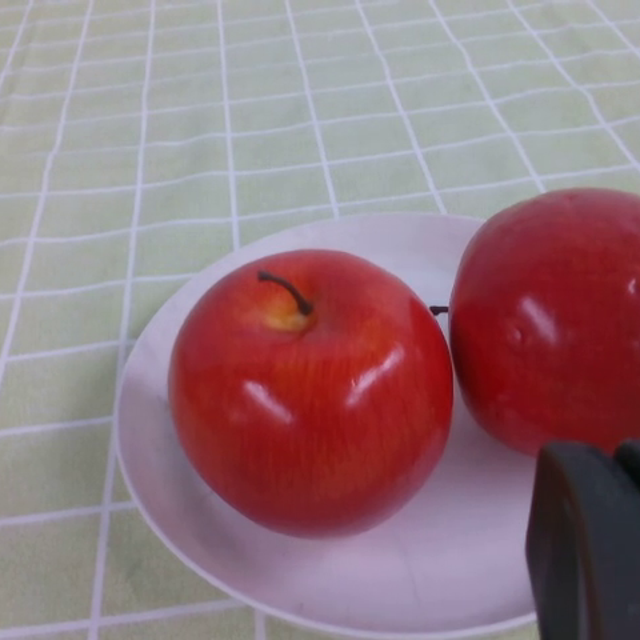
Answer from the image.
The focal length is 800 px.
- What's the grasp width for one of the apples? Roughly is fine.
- 8 cm
